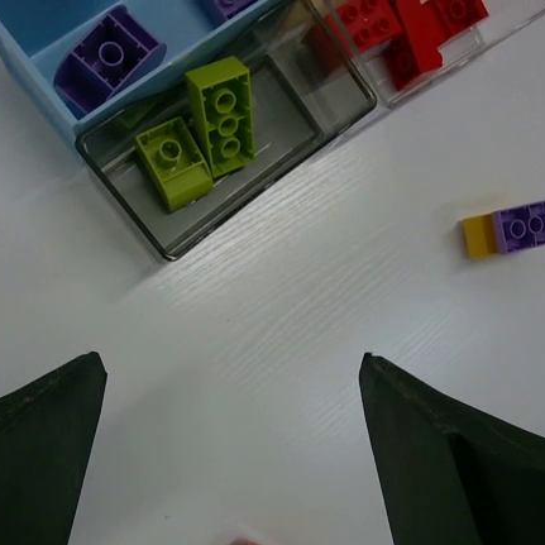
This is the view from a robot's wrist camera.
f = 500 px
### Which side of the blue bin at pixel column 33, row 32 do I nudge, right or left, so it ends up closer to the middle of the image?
left

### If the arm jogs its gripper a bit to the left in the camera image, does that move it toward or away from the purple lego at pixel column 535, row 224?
away from

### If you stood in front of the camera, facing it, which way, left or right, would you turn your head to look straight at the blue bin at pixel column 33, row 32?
right

